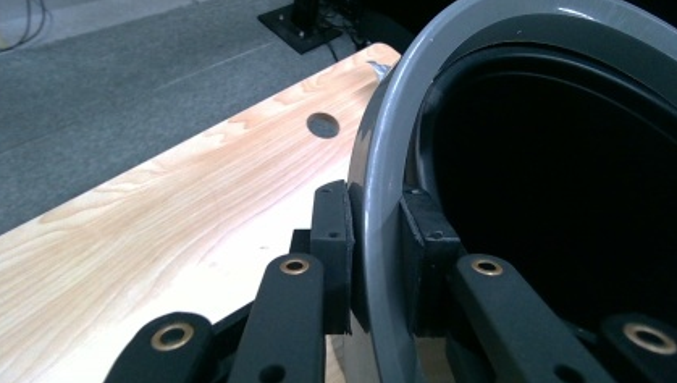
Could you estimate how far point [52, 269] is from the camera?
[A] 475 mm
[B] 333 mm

B

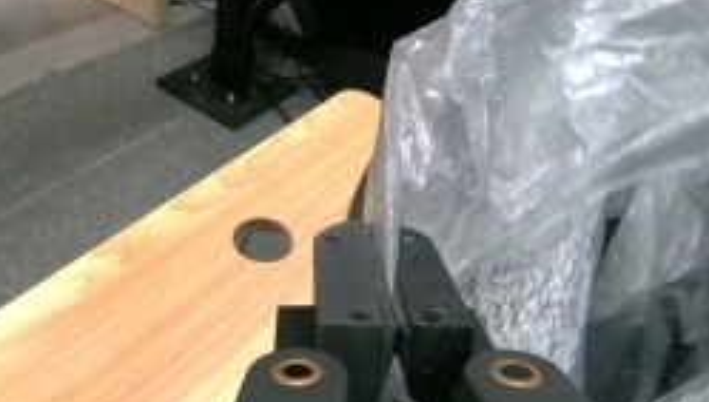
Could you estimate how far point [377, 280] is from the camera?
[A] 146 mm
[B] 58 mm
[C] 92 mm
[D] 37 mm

C

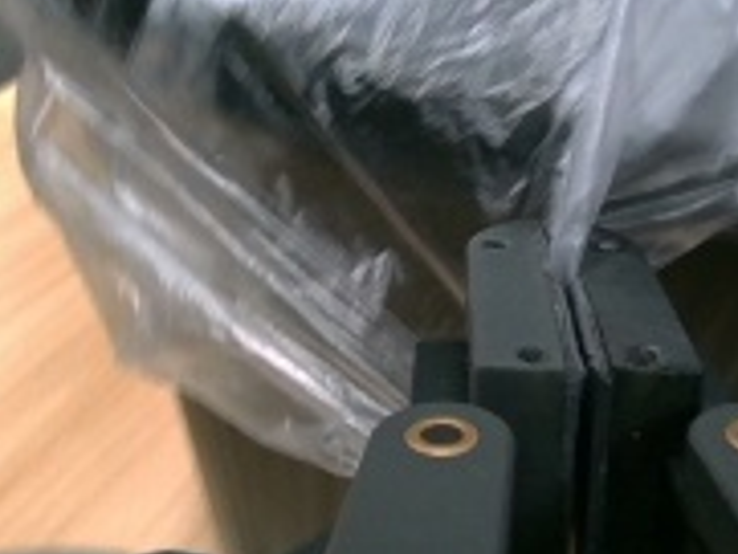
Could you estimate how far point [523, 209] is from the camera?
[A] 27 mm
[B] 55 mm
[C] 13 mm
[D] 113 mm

D

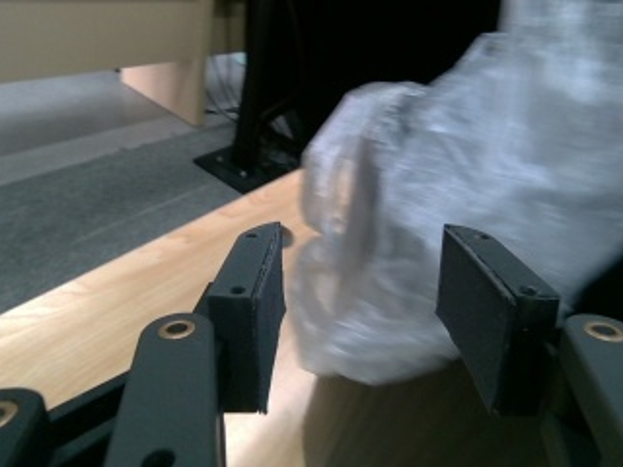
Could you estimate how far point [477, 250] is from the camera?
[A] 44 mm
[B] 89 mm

B

